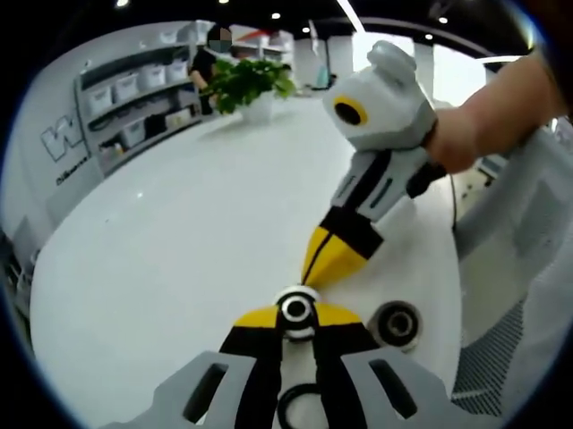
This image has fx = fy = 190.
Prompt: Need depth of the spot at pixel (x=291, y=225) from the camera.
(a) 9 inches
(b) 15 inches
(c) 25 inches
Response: a

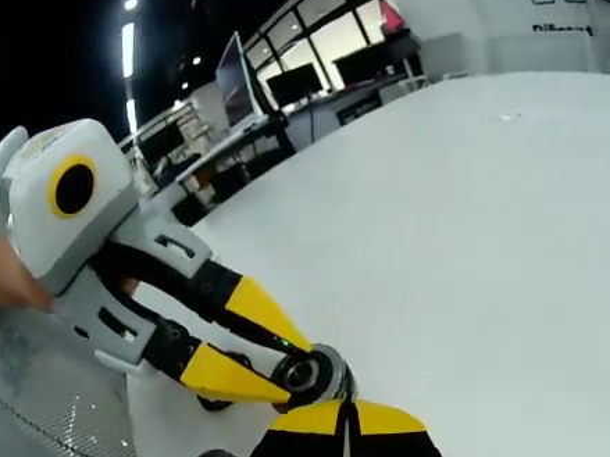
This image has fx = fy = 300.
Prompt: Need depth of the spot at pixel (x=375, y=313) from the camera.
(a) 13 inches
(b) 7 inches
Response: b

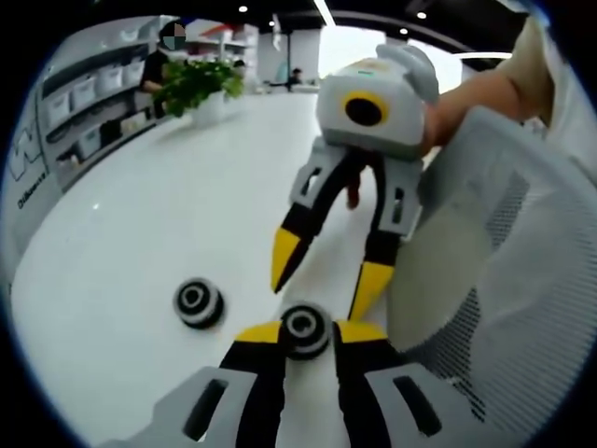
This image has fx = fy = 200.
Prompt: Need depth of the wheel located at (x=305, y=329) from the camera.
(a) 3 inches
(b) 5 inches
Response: b

